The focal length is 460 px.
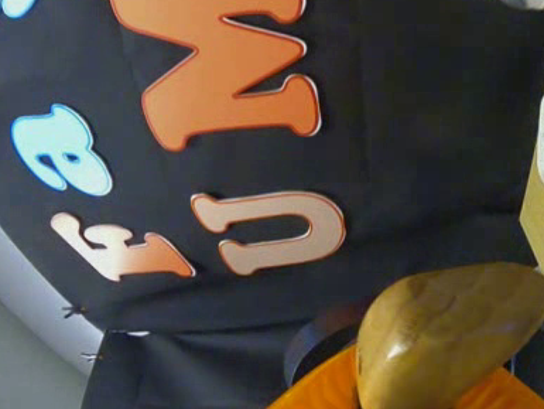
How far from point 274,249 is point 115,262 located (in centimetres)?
39.2

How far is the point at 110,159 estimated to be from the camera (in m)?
0.824

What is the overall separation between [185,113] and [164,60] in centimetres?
11.0

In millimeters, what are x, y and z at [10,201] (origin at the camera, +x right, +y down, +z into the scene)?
(-638, 22, 966)

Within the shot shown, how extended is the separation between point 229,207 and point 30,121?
44.4 centimetres

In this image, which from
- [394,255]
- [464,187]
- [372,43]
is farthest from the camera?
[394,255]

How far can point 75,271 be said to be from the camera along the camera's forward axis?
107.8 centimetres

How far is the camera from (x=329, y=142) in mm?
739

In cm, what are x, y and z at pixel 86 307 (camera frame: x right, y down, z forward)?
(-52.3, 33.1, 115.8)

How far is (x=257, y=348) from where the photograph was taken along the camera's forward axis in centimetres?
102.6

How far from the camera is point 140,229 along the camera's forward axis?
951 mm

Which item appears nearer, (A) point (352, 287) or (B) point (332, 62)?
(B) point (332, 62)

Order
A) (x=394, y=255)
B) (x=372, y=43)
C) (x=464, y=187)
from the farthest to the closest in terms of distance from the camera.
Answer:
(x=394, y=255) > (x=464, y=187) > (x=372, y=43)

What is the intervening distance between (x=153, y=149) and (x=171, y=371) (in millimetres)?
688

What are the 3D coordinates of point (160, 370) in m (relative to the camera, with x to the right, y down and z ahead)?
(-0.321, 0.501, 1.125)

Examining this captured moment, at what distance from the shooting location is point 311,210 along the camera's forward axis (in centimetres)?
85.9

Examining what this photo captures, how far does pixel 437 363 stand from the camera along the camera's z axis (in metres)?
0.087

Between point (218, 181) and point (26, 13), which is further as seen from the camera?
point (218, 181)

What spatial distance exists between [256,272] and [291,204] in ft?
0.815

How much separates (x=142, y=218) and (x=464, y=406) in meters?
0.889

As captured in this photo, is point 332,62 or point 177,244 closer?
point 332,62

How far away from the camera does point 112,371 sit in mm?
1142

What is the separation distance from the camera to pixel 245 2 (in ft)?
1.877
